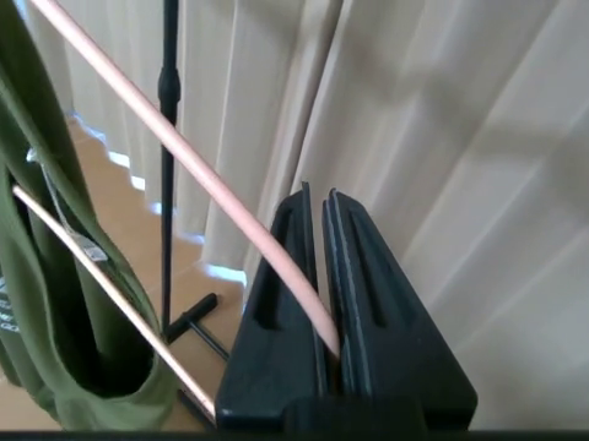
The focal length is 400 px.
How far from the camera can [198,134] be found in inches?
34.90

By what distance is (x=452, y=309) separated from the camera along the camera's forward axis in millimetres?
742

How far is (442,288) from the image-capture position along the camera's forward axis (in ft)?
2.372

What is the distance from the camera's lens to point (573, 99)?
1.446 ft

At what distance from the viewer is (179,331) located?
1.137 m

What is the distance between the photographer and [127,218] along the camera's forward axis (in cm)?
137.6

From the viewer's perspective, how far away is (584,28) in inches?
15.77

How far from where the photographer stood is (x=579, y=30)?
40.3 cm
